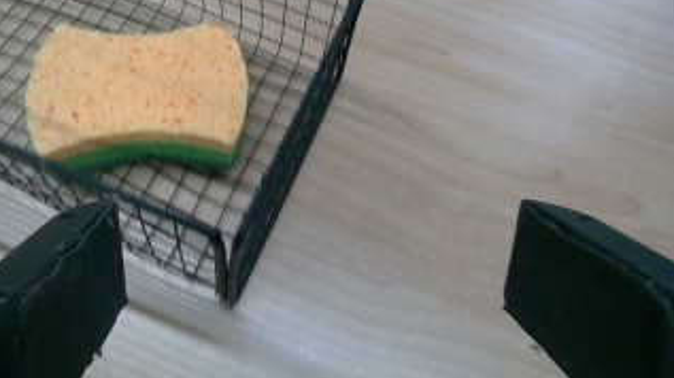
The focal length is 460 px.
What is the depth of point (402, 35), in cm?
28.2
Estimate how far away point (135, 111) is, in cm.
21.1
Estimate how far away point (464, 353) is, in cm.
19.4
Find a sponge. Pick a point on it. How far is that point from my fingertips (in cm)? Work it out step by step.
Where the fingertips would meet: at (310, 217), depth ≈ 11.2 cm
Sponge: at (135, 98), depth ≈ 21.4 cm
Ahead = object depth - fingertip depth = 21.4 - 11.2 = 10.2 cm
Right of the fingertips ≈ -7.3 cm
Down from the fingertips ≈ -4.9 cm
Total distance = √(ahead² + right² + down²) = √(10.2² + (-7.3)² + (-4.9)²) = 13.5 cm
